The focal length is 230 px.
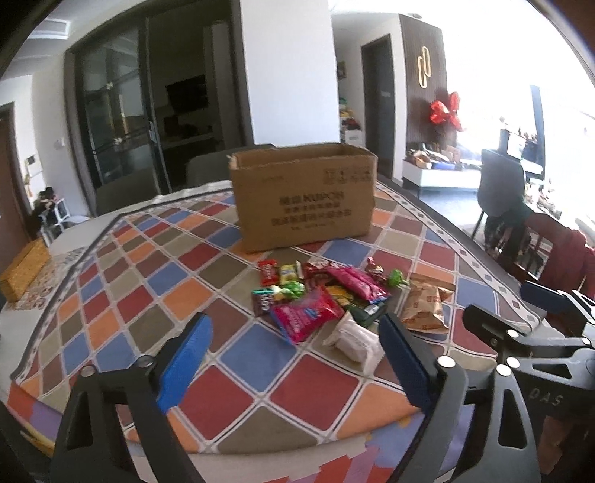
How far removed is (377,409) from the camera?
6.46 inches

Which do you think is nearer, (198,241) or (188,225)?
(198,241)

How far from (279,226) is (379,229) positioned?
0.199m

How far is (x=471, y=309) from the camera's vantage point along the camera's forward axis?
109 millimetres

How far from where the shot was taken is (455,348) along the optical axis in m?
0.197

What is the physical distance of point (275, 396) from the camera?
191 mm

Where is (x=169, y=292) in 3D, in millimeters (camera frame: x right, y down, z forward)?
(-200, 65, 324)

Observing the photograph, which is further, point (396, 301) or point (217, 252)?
point (217, 252)

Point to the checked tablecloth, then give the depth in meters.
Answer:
(149, 282), 0.347 meters

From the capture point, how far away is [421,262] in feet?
1.104

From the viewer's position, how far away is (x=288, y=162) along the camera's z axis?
31.1 centimetres

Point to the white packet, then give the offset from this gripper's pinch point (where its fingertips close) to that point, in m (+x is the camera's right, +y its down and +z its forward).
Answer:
(355, 340), offset (0.061, 0.053, 0.080)

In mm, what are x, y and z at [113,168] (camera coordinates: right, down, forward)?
(-1501, -697, 1363)

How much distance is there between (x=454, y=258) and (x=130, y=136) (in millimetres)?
2028

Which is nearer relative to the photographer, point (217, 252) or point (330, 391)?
point (330, 391)

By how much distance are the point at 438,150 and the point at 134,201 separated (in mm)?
2960

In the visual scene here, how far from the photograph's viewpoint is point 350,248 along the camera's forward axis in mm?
385

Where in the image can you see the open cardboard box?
[303, 197]

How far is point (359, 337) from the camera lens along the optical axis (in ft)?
0.696

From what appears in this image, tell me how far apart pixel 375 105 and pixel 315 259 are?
366.9 centimetres
